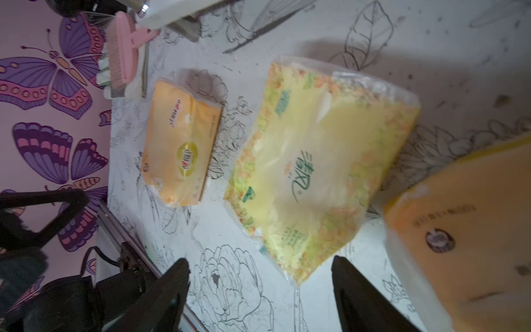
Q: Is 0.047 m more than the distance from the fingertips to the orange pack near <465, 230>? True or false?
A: false
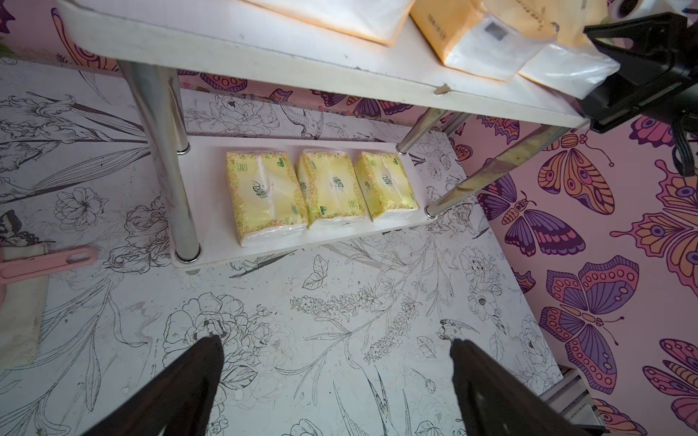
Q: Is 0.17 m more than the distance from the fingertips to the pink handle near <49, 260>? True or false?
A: false
